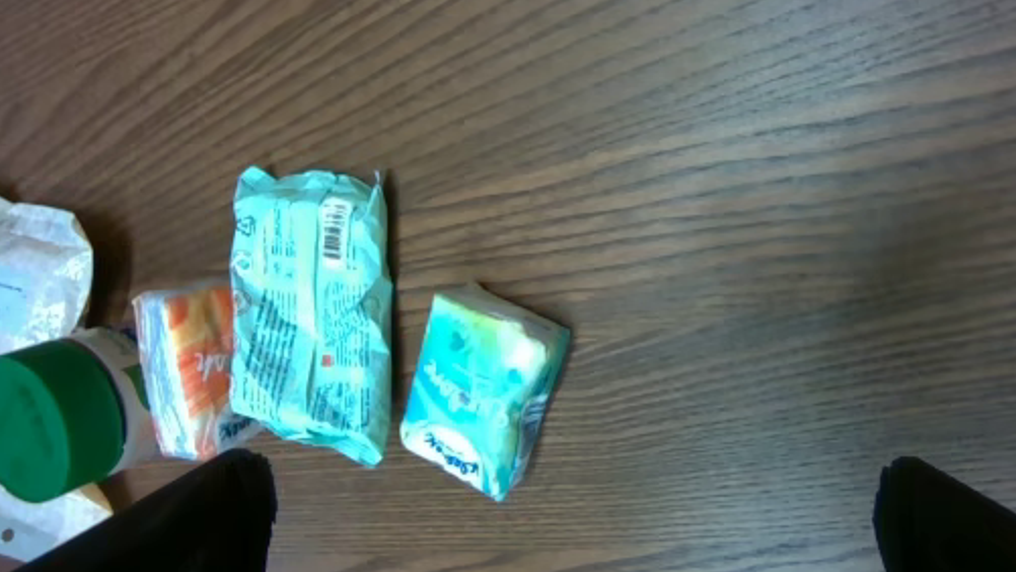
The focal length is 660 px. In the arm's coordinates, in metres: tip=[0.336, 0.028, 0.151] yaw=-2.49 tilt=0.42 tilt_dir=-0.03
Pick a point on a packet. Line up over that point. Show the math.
Packet: at (307, 262)
Going straight down, the gripper lands at: (733, 272)
Offset right in the picture ≈ -0.182 m
Offset up in the picture ≈ -0.005 m
Picture right, in the arm's axes = (cos(yaw), sin(yaw)) = (cos(-2.49), sin(-2.49)) = (-0.795, -0.606)
Picture up, in the arm's axes = (-sin(yaw), cos(yaw)) = (0.606, -0.795)
Move = offset right * picture right + offset up * picture up = -0.182 * (-0.795, -0.606) + (-0.005) * (0.606, -0.795) = (0.142, 0.114) m
Target = tip + move = (0.336, 0.028) + (0.142, 0.114) = (0.478, 0.142) m
Distance to move = sqrt(0.142^2 + 0.114^2) = 0.182 m
Already lined up (within 0.02 m)? 0.182 >= 0.02, so no
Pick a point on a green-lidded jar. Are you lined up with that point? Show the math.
Green-lidded jar: at (59, 422)
Going straight down, the gripper lands at: (733, 272)
Offset right in the picture ≈ -0.257 m
Offset up in the picture ≈ -0.065 m
Picture right, in the arm's axes = (cos(yaw), sin(yaw)) = (cos(-2.49), sin(-2.49)) = (-0.795, -0.606)
Picture up, in the arm's axes = (-sin(yaw), cos(yaw)) = (0.606, -0.795)
Move = offset right * picture right + offset up * picture up = -0.257 * (-0.795, -0.606) + (-0.065) * (0.606, -0.795) = (0.165, 0.207) m
Target = tip + move = (0.336, 0.028) + (0.165, 0.207) = (0.501, 0.235) m
Distance to move = sqrt(0.165^2 + 0.207^2) = 0.265 m
Lined up (within 0.02 m)? 0.265 >= 0.02, so no
